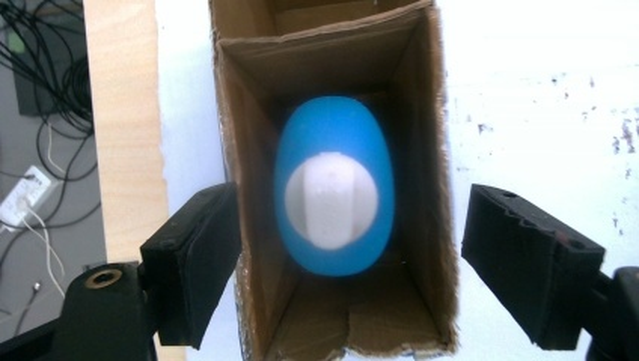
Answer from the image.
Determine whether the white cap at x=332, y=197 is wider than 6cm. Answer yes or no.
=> no
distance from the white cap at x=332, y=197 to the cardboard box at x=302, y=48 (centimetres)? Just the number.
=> 8.7
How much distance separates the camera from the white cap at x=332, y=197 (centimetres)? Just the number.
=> 10.7
